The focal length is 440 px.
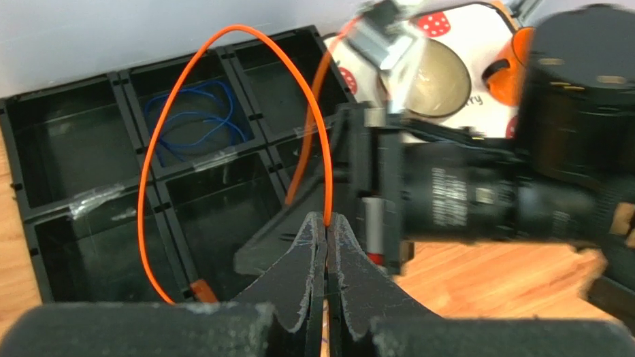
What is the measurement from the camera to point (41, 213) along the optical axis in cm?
41.3

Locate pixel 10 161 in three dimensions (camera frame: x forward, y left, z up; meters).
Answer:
(0.429, 0.295, 0.016)

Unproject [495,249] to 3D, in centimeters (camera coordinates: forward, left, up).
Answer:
(57.6, -23.5, -9.4)

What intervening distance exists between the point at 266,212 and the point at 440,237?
330 mm

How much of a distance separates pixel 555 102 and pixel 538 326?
0.163m

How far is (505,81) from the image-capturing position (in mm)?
629

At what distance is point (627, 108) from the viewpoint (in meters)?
0.157

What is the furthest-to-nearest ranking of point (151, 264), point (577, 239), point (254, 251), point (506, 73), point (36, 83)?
point (506, 73), point (36, 83), point (151, 264), point (254, 251), point (577, 239)

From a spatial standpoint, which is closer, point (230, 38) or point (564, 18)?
point (564, 18)

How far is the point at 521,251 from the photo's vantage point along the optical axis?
582mm

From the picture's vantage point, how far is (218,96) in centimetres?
58.5

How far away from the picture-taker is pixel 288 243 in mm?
263

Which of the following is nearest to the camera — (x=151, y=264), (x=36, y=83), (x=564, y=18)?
(x=564, y=18)

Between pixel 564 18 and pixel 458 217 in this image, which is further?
pixel 458 217

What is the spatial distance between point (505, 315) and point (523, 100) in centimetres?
43.8

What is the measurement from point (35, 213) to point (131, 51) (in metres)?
0.225

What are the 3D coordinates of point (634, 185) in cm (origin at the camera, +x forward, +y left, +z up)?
(18.2, -13.5, -0.3)

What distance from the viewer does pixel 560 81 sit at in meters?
0.161

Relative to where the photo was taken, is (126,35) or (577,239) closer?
(577,239)

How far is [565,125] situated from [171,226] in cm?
36.2

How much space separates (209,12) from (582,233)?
467 millimetres

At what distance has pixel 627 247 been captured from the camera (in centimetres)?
19.2

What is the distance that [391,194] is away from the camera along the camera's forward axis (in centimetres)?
22.0
